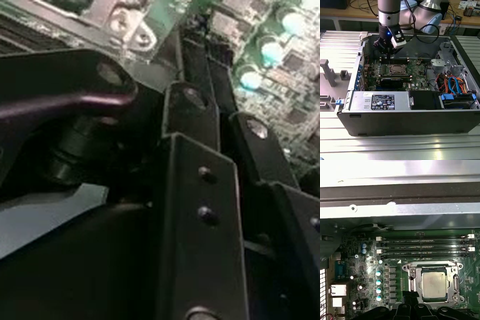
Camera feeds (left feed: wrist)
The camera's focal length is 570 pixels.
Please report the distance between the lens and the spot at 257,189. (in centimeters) 10.7 centimeters
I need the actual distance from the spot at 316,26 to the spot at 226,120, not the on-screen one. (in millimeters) 109 millimeters
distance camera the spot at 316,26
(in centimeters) 21.9 centimeters
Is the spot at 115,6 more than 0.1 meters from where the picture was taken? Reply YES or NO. YES
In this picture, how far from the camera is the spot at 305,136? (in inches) 9.9 inches
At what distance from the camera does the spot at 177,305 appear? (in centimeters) 6.8 centimeters
